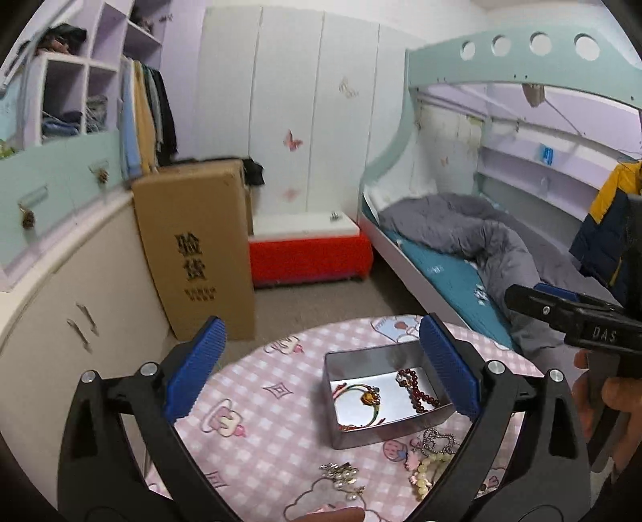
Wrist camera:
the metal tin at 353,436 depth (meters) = 0.18
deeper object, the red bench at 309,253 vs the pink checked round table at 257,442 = red bench
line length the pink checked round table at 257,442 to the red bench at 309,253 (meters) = 1.26
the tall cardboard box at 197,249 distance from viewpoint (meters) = 0.90
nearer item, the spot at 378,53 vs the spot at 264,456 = spot at 264,456
